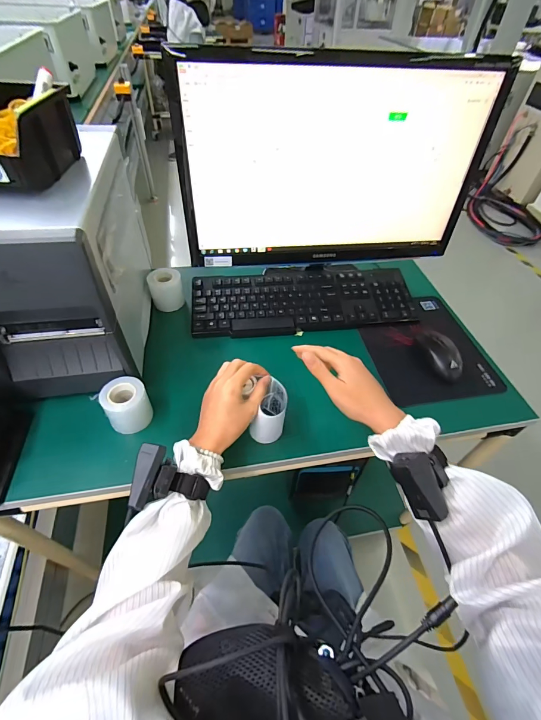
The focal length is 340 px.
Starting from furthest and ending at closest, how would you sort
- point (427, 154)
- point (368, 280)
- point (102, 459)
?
1. point (368, 280)
2. point (102, 459)
3. point (427, 154)

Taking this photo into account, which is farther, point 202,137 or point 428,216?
point 428,216

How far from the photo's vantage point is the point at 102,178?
44.7cm

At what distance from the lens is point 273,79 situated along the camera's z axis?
0.470 meters

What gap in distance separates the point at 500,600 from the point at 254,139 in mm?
634

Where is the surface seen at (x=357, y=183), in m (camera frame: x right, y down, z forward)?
(0.150, -0.303, 0.583)

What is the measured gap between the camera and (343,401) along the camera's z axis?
407 mm

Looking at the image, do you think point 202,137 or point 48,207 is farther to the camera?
point 202,137

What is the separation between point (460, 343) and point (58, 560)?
0.900m

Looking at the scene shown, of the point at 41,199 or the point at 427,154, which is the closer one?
the point at 41,199

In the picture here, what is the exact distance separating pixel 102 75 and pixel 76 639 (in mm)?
2290

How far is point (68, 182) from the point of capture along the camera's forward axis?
0.433 metres

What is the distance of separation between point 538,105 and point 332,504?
263.0cm

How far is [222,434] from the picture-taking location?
0.423m

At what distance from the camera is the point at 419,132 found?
53.6cm

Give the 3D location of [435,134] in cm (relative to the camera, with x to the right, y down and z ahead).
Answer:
(26.1, -35.8, 53.9)

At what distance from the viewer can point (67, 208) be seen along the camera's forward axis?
412 mm

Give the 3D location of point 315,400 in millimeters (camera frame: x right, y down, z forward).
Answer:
(71, 64, 535)

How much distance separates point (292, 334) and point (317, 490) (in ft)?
1.743

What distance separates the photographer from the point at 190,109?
0.478m

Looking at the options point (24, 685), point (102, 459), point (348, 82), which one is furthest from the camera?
point (102, 459)

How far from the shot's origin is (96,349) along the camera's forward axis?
48.3cm

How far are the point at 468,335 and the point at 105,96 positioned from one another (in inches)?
72.89
